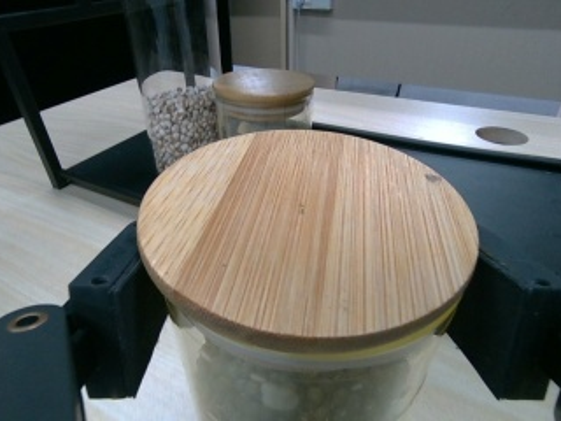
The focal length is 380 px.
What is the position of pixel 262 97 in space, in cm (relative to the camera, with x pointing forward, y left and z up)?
(24.3, 1.2, 7.2)

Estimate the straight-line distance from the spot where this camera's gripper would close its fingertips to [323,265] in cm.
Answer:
4.0

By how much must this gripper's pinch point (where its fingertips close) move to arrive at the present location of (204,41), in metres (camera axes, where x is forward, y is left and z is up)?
(0.175, 0.063, 0.136)

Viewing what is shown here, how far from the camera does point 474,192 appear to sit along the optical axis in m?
0.345

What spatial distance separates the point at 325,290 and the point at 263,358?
0.016 m

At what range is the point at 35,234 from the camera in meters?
0.304

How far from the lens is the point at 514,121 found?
494 millimetres

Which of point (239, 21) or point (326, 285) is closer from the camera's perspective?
point (326, 285)

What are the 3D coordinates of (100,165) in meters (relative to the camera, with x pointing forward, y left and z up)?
(0.387, 0.186, 0.046)

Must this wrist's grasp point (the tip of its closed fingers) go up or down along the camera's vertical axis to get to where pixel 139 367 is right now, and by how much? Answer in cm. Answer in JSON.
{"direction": "down", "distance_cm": 2.7}

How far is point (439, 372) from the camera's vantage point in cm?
19.9

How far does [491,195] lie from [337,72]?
170.0 centimetres

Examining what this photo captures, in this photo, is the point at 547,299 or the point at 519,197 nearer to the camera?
the point at 547,299

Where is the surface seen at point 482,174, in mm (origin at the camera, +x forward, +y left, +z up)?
(375, -195, 35)

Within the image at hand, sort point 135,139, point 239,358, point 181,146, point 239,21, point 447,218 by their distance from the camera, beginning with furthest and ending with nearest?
point 239,21, point 135,139, point 181,146, point 447,218, point 239,358

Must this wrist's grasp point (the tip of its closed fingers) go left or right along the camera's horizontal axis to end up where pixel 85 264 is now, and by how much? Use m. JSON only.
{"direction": "left", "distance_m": 0.147}

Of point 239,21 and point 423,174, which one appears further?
point 239,21

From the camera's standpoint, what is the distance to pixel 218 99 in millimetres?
260

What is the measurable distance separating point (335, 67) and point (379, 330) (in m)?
1.984

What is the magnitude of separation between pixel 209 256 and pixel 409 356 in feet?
0.135

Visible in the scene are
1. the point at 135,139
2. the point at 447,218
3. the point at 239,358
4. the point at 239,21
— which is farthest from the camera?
the point at 239,21

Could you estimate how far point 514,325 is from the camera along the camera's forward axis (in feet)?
0.239

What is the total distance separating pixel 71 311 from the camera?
2.77 inches

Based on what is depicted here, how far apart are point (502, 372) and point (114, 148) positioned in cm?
42.9

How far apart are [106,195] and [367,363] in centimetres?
34.0

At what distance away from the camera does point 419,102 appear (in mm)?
567

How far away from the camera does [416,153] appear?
15.97 inches
